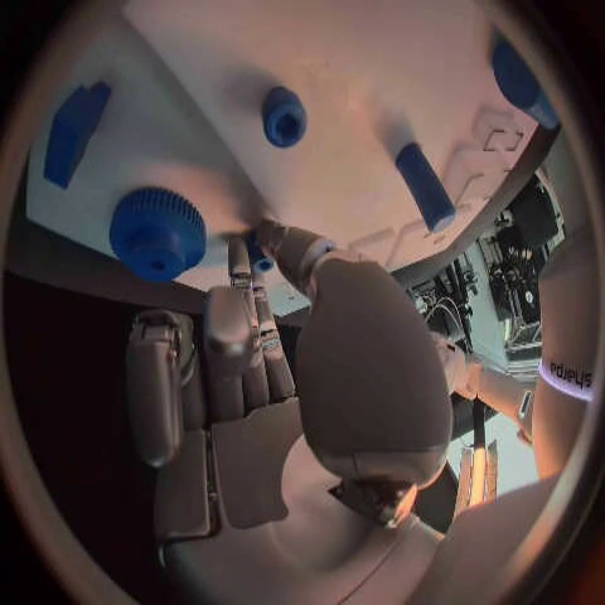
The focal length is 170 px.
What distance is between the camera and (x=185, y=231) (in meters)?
0.079

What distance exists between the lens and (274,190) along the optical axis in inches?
3.34

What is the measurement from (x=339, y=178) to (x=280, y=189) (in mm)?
34

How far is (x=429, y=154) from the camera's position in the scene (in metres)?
0.072

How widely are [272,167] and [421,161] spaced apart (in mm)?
77

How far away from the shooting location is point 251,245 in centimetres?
12.2

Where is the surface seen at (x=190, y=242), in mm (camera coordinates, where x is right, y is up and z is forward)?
(-64, 29, 88)

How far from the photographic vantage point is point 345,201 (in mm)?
107

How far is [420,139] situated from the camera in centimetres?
6.2

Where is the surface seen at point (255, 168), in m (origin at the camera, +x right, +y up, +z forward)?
(-0.020, 0.050, 0.069)

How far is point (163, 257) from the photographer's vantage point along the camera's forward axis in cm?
7.6

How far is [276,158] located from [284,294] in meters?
0.192

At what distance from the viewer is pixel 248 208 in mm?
97

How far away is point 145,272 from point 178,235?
3.2 centimetres

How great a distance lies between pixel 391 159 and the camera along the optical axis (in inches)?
2.93

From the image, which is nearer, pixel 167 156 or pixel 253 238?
pixel 167 156

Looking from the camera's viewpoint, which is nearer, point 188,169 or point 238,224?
point 188,169

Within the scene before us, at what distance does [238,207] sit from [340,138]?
0.065m

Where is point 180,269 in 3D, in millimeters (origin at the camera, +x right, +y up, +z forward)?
(-73, 16, 90)

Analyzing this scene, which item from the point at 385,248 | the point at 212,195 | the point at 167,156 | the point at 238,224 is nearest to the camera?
the point at 167,156

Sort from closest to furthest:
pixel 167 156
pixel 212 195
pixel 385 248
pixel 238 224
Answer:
pixel 167 156
pixel 212 195
pixel 238 224
pixel 385 248

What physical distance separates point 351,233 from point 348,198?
0.171 feet

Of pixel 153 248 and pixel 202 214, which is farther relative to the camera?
pixel 202 214
